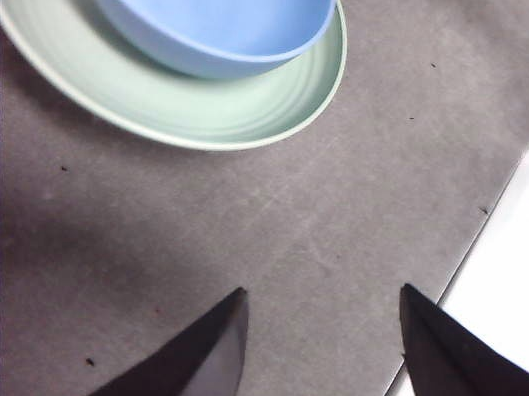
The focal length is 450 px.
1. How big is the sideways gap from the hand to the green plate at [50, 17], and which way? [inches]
Best guess: 6.8 in left.
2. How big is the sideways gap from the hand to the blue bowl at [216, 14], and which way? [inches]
Best guess: 3.3 in left.
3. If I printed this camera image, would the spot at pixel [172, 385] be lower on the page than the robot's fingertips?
Yes.
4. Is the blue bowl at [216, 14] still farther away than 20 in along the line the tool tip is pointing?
No
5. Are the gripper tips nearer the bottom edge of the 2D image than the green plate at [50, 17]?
Yes.
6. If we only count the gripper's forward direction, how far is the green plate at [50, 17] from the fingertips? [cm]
Close to 19.8 cm.
